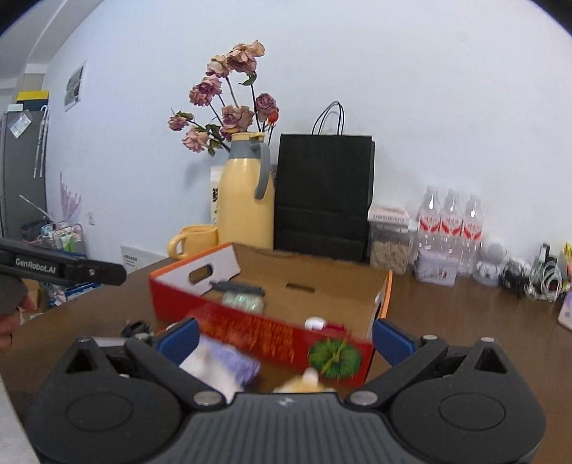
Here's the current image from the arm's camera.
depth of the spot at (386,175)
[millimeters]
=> Roughly 675 mm.
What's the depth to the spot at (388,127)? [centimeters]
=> Roughly 63.2 cm.
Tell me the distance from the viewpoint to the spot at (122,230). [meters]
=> Roughly 1.220 m.
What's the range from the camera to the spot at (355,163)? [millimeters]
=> Roughly 593 mm.
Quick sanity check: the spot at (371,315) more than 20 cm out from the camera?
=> Yep.
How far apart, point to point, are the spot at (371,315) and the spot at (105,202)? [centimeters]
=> Roughly 149.0 cm.
